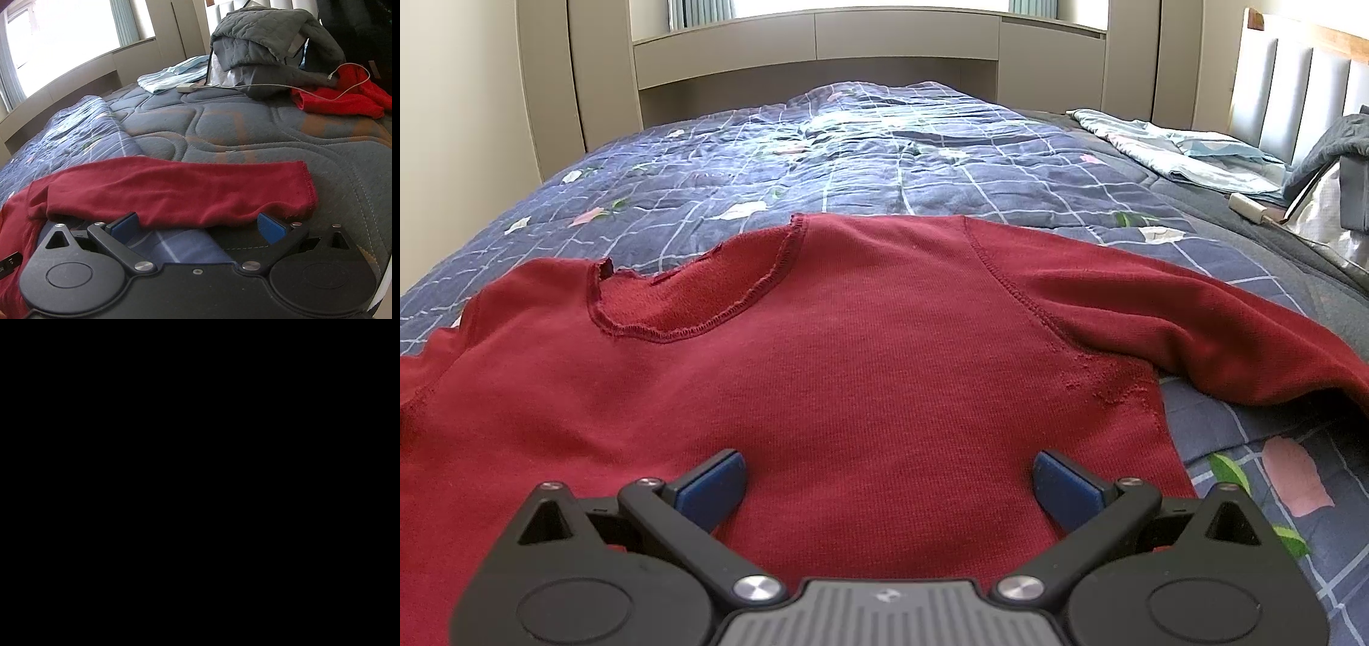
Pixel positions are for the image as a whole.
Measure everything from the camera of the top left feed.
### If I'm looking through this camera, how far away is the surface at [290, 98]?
Roughly 37.6 cm.

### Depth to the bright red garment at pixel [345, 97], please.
Close to 28.2 cm.

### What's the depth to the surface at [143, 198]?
I'd estimate 17.8 cm.

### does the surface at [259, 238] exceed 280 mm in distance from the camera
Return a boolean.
False

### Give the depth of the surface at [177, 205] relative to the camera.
It's 16.9 cm away.

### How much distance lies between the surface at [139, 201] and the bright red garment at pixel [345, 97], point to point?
It comes to 43.8 cm.

